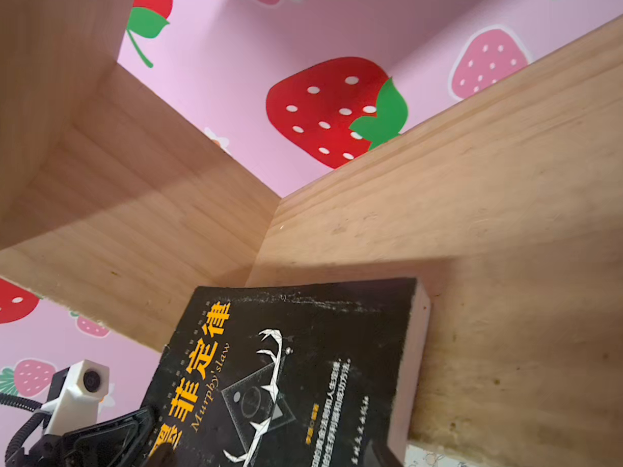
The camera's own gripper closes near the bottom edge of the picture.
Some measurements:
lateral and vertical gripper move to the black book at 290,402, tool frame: 1.2 centimetres to the right, 4.8 centimetres down
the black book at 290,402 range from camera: 17.4 centimetres
